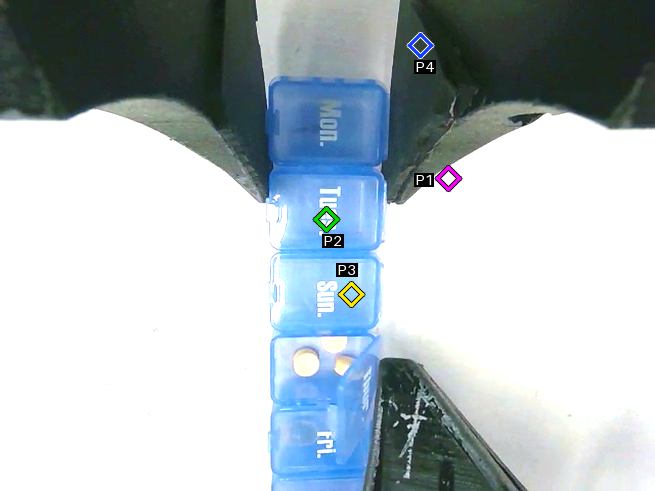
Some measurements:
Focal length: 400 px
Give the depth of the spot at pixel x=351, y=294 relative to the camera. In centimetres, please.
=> 13.9
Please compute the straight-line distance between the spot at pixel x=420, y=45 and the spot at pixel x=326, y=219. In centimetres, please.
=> 6.1
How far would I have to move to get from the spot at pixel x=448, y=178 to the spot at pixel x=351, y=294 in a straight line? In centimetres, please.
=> 6.2
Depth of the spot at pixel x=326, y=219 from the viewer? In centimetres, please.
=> 13.4
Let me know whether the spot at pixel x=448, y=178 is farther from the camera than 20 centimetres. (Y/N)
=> N
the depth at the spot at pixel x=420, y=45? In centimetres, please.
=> 9.0
